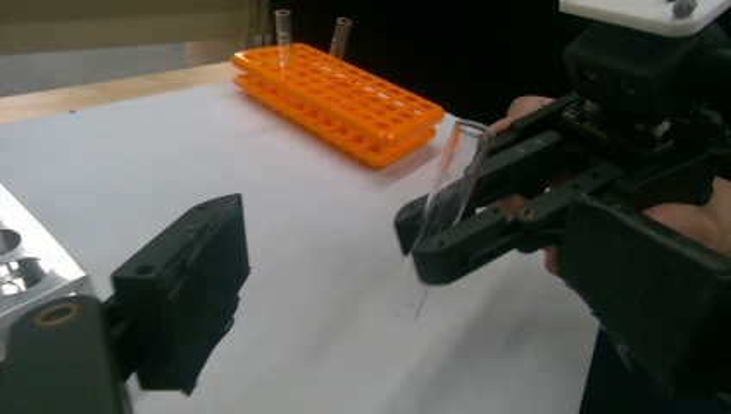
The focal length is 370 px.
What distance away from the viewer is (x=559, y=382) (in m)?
0.236

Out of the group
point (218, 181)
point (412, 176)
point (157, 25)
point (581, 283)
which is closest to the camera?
point (581, 283)

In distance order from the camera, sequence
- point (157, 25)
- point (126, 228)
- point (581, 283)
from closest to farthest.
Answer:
point (581, 283) < point (126, 228) < point (157, 25)

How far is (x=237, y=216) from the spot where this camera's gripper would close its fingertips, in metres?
0.047

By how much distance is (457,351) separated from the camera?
0.240 metres

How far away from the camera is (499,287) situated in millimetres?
293

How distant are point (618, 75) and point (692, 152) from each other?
0.043 m

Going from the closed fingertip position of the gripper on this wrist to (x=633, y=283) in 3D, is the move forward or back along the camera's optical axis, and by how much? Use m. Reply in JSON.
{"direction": "back", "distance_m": 0.046}

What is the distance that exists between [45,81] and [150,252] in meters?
1.997

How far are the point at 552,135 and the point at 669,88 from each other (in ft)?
0.159

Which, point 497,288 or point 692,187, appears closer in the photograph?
point 692,187

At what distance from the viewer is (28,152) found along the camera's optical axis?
0.311m

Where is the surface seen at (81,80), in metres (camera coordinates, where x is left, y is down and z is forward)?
(1.222, -0.546, 1.604)

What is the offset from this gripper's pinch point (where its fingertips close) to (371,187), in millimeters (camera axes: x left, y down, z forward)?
(3, -25, 256)

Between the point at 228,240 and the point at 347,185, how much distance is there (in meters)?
0.276

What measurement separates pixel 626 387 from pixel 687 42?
0.213 metres

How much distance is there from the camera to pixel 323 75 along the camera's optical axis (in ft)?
1.468

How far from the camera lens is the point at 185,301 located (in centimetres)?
7.2

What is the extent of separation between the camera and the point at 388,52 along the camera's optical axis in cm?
125.9

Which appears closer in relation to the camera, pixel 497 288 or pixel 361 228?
pixel 497 288

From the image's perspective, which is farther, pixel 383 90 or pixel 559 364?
pixel 383 90

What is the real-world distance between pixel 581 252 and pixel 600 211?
10mm

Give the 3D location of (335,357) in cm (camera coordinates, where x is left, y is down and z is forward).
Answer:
(1.7, 9.0, 22.1)

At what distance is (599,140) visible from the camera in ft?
0.523

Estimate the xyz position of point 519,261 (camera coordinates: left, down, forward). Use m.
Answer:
(-0.134, 0.048, 0.320)

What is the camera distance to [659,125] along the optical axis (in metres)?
0.140

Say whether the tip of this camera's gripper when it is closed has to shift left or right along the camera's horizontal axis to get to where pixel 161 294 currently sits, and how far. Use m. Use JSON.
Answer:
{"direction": "left", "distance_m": 0.047}
